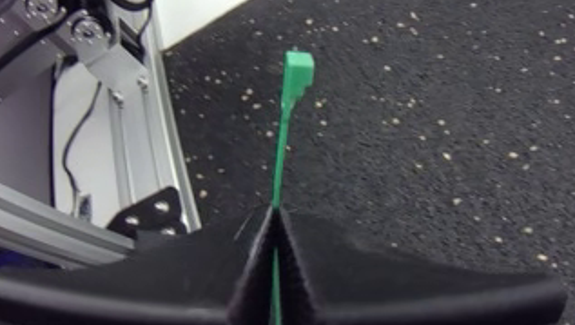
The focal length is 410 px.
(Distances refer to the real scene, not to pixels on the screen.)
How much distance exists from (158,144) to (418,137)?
0.271 m

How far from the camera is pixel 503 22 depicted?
35.7cm

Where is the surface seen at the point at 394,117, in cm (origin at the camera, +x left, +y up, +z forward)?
(-9.9, 4.0, 37.0)

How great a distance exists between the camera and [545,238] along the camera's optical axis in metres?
0.280

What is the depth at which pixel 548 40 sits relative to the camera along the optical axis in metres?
0.331

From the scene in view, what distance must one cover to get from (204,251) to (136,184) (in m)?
0.396

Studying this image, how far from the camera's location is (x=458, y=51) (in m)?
0.367

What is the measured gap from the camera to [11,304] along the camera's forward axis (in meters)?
0.038

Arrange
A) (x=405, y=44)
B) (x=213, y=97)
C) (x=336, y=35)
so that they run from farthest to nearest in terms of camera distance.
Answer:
(x=213, y=97) > (x=336, y=35) > (x=405, y=44)

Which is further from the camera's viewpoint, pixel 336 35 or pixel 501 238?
pixel 336 35

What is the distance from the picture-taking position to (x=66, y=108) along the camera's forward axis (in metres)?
0.598

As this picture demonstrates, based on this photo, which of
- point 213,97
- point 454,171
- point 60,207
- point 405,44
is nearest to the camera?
point 454,171

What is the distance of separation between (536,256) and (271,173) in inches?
9.93

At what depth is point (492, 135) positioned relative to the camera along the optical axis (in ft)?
1.073

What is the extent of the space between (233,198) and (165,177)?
7.6 centimetres

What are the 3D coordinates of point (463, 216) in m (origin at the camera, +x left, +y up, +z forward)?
(-0.143, -0.048, 0.315)

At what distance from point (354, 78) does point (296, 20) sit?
115 mm

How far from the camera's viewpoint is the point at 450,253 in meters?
0.309

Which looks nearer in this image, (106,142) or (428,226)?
(428,226)

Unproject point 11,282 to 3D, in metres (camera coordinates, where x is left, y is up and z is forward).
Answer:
(0.032, -0.015, 0.039)

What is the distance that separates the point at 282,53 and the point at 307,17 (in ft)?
0.180

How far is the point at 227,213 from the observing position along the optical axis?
15.75 inches

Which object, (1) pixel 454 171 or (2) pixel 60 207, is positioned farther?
(2) pixel 60 207
